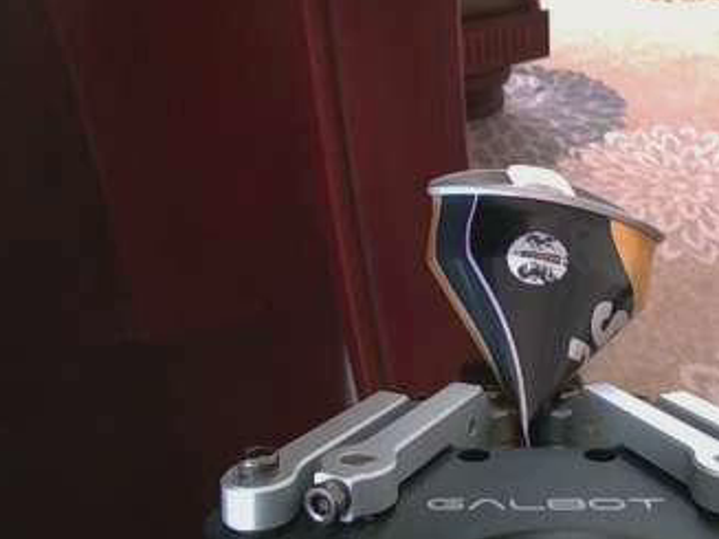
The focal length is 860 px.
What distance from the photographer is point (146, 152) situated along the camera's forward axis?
0.707m

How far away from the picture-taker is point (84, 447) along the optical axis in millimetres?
700

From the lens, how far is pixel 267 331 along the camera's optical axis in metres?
0.786

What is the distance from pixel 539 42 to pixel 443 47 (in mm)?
892

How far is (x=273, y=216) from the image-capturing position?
30.24 inches

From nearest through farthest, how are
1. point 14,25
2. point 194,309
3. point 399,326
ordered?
point 399,326 → point 14,25 → point 194,309

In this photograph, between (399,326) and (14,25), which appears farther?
(14,25)

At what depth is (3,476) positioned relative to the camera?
27.12 inches

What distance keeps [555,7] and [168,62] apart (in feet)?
3.756

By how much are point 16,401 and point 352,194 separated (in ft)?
1.559

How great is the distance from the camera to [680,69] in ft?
4.323

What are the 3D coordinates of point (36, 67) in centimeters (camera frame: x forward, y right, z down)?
(65.1, -23.5, -15.0)

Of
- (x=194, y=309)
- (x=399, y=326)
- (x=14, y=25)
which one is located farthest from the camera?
(x=194, y=309)

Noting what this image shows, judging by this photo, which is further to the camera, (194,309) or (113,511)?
(194,309)

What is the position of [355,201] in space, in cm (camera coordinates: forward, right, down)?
(38.6, -0.1, -3.1)

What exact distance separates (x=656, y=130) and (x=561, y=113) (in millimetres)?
146

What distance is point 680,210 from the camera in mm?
991

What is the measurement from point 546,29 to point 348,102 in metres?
0.910

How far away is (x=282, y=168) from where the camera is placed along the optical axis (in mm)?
749

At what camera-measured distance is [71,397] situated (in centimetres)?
74.7

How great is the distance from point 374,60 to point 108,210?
424 millimetres

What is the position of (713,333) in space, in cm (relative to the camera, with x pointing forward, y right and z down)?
(81.2, 34.5, 6.3)

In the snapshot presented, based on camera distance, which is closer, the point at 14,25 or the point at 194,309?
the point at 14,25
